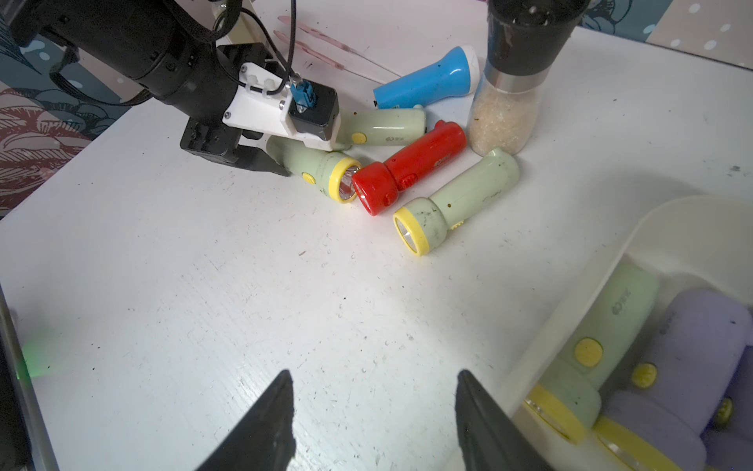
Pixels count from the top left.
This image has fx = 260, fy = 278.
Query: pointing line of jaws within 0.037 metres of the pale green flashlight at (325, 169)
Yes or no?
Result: No
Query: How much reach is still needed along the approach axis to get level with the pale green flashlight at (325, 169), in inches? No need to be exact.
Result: Roughly 8 inches
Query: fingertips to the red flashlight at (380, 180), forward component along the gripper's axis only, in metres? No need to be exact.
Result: Roughly 0.18 metres
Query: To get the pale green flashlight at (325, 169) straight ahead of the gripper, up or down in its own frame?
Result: Up
